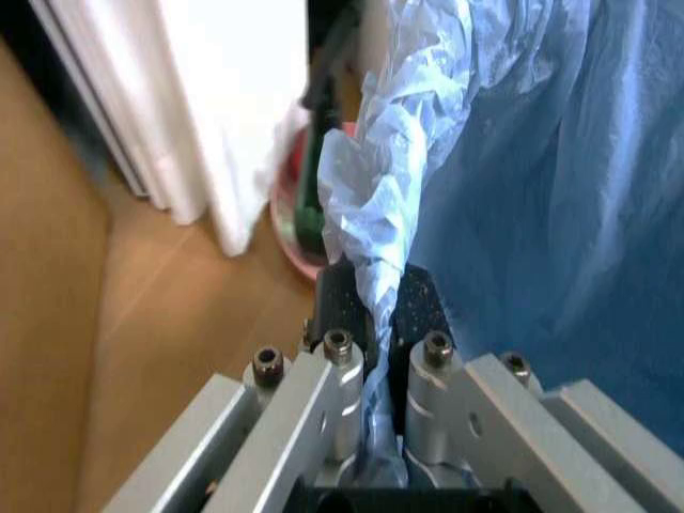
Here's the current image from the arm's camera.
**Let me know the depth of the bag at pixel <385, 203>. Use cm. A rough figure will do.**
11

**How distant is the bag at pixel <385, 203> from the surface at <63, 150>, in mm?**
416

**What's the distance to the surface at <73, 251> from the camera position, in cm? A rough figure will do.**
37

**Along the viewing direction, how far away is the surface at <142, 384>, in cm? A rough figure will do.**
39

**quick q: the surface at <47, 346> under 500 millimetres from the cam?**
Yes

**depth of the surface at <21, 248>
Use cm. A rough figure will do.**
30

